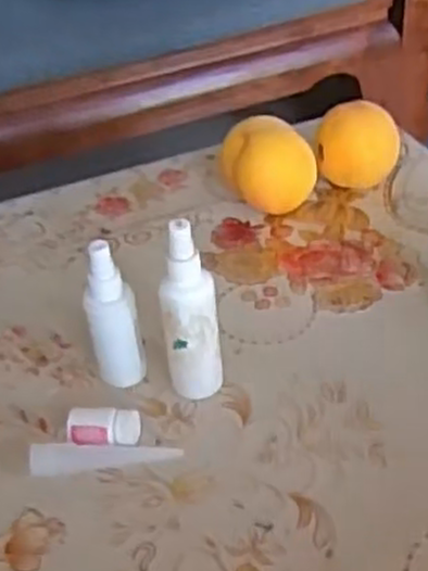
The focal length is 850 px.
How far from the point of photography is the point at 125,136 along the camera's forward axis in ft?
5.043

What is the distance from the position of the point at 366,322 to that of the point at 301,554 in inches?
8.59

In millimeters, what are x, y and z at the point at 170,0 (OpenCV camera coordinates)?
(-78, -522, 1604)

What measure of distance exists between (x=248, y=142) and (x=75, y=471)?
0.347 m

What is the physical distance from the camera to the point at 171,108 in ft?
5.076

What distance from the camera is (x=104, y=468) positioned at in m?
0.563

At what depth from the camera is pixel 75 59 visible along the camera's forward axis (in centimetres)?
156.1

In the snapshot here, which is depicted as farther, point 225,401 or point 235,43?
point 235,43

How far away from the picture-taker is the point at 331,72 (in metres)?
1.673

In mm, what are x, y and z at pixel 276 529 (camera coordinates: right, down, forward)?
(39, 151, 512)

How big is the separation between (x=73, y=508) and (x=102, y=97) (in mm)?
1067

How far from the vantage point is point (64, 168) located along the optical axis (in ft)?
4.956

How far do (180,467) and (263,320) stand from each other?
16.0 cm

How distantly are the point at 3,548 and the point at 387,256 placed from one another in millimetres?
396

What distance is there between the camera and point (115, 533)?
0.521 m

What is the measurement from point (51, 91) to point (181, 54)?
0.782ft

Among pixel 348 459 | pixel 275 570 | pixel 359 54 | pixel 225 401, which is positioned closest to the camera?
pixel 275 570

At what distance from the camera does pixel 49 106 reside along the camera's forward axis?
4.804 feet

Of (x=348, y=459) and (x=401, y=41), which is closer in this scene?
(x=348, y=459)

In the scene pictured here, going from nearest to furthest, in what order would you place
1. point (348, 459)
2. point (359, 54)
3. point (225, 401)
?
point (348, 459)
point (225, 401)
point (359, 54)

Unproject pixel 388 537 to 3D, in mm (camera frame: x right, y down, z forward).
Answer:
(106, 154, 500)

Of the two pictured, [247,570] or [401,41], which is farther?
[401,41]

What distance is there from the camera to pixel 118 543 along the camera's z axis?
51.5 cm
